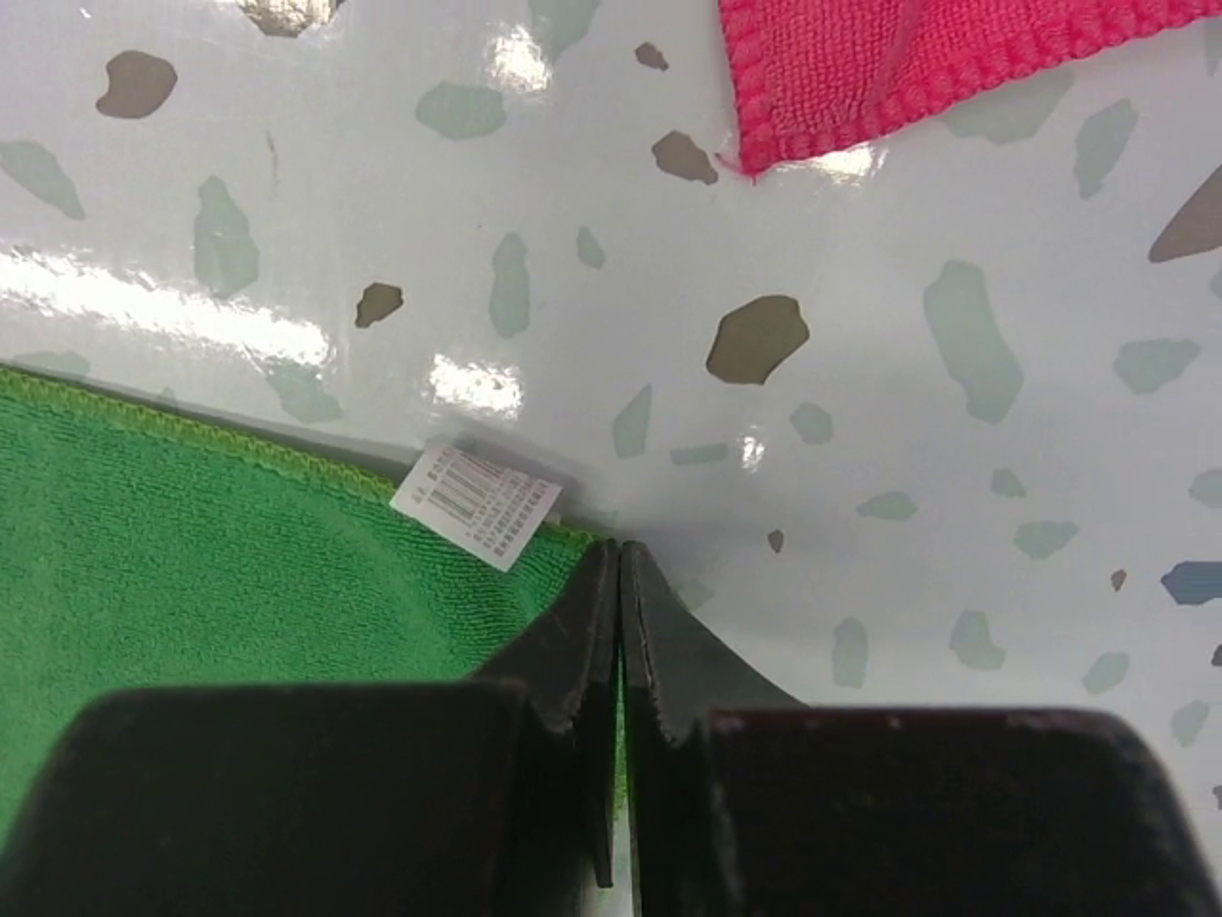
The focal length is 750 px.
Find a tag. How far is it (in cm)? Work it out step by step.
Location: (485, 507)
Edge pixels: (417, 463), (533, 530)
Apparent span = sqrt((533 - 417)^2 + (530 - 463)^2) = 134 px
Real span ≈ 2.5 cm
Distance from the camera = focal length * real span / apparent span = 750 * 2.5 / 134 = 14.0 cm
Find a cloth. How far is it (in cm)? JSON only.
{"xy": [833, 75], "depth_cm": 10.9}
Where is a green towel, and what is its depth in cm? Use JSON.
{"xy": [180, 553], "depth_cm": 15.2}
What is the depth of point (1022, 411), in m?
0.139
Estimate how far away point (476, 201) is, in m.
0.124
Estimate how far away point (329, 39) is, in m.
0.114
